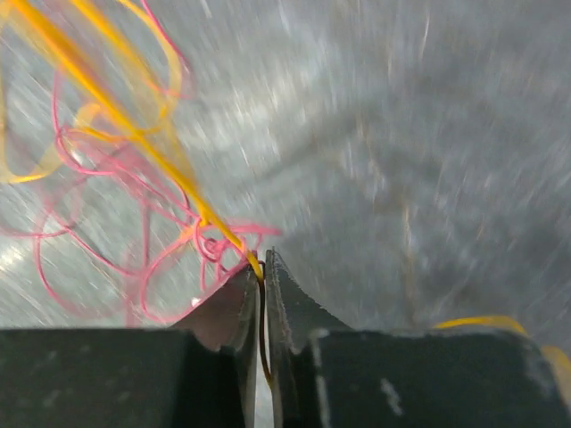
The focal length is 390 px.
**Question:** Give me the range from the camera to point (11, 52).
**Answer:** Approximately 0.194 m

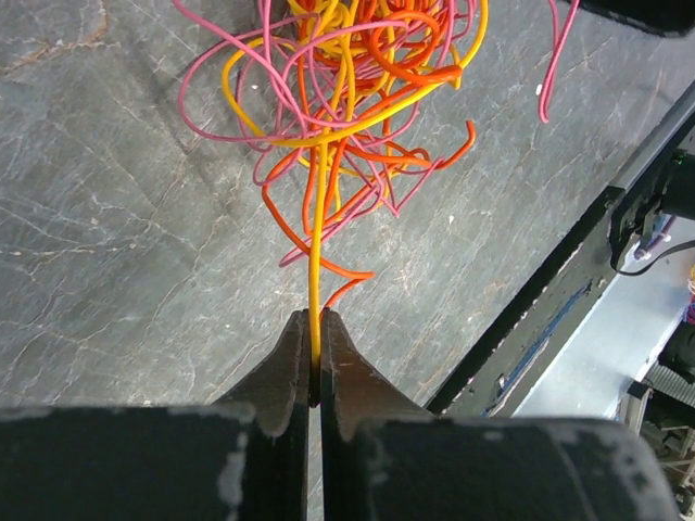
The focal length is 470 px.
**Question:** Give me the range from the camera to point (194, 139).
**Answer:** Approximately 0.151 m

